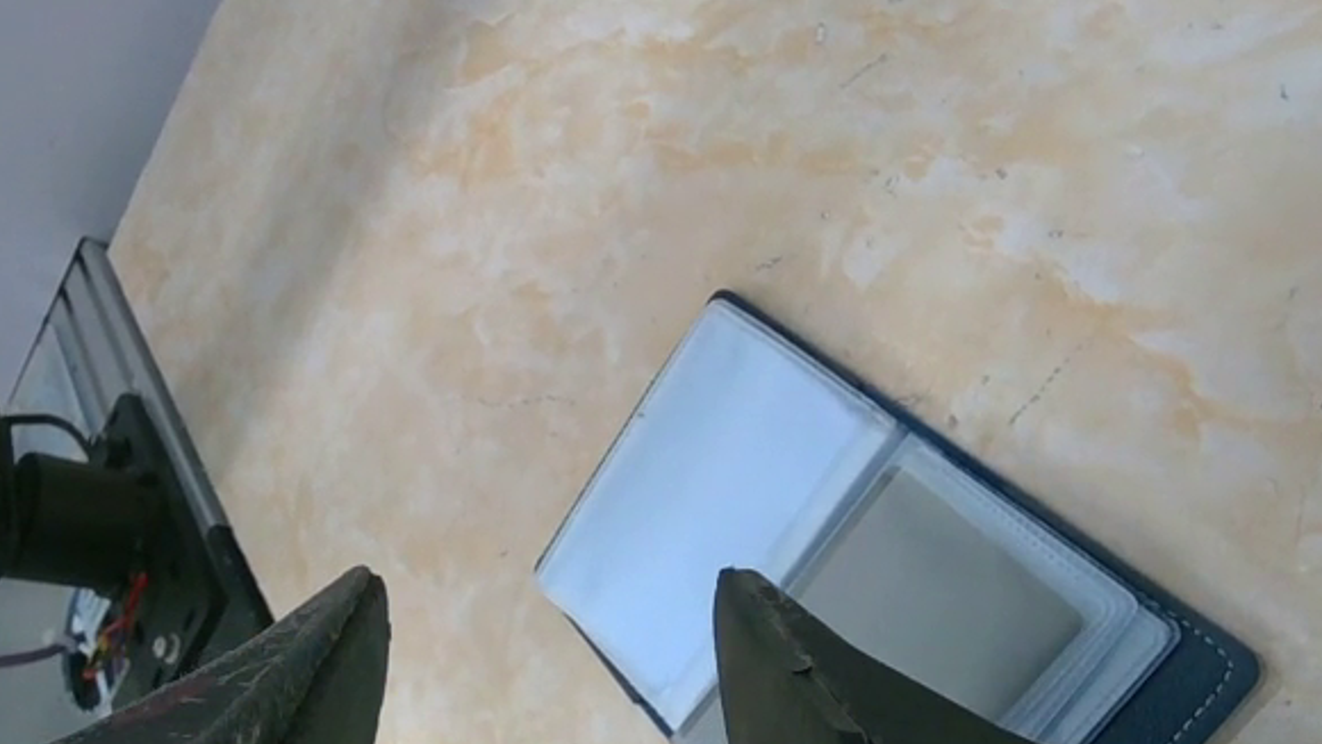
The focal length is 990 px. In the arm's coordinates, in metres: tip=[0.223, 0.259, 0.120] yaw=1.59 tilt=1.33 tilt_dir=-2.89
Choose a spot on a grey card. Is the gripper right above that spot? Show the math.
Grey card: pixel (943, 585)
Going straight down, the gripper lands at: (885, 672)
Offset right in the picture ≈ 0.021 m
Offset up in the picture ≈ 0.015 m
Picture right, in the arm's axes = (cos(yaw), sin(yaw)) = (cos(1.59), sin(1.59)) = (-0.019, 1.000)
Picture up, in the arm's axes = (-sin(yaw), cos(yaw)) = (-1.000, -0.019)
Move = offset right × picture right + offset up × picture up = 0.021 × (-0.019, 1.000) + 0.015 × (-1.000, -0.019) = (-0.015, 0.021) m
Goal = tip + move = (0.223, 0.259) + (-0.015, 0.021) = (0.208, 0.280) m
Length of the move = √((-0.015)² + 0.021²) = 0.026 m
Lined up (within 0.02 m)? 0.026 ≥ 0.02, so no
